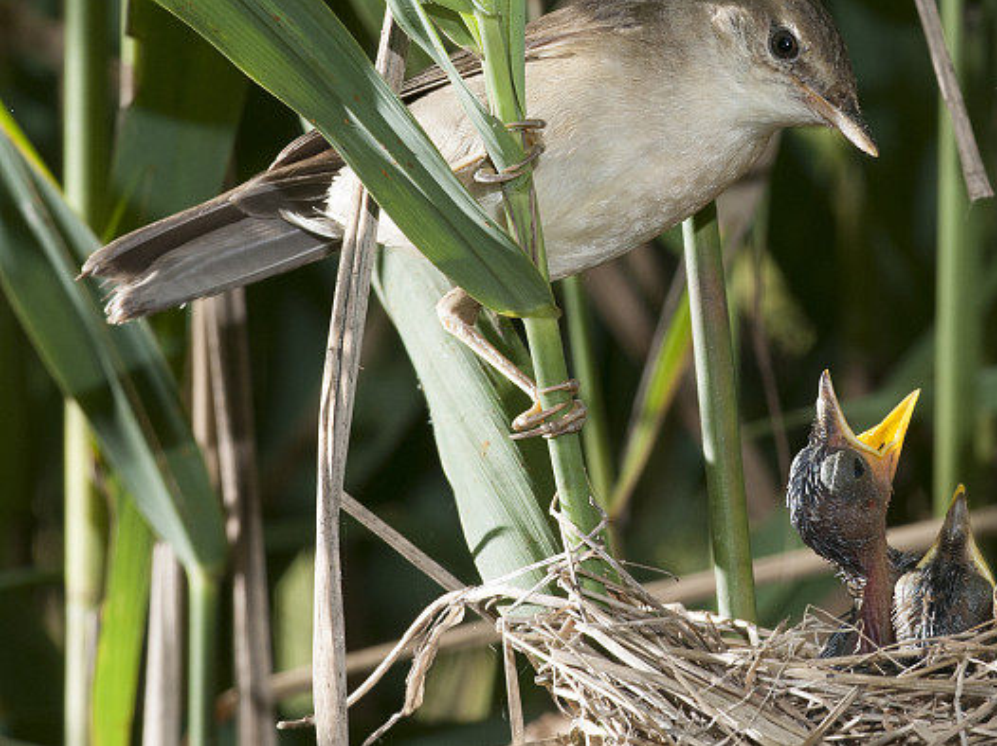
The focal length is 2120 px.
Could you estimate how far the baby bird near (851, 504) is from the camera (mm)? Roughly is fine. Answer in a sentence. In this image, the depth of the baby bird near (851, 504) is roughly 316 mm.
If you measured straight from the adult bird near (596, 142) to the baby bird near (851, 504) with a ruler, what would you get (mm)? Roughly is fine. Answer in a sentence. The distance of the adult bird near (596, 142) from the baby bird near (851, 504) is about 66 mm.
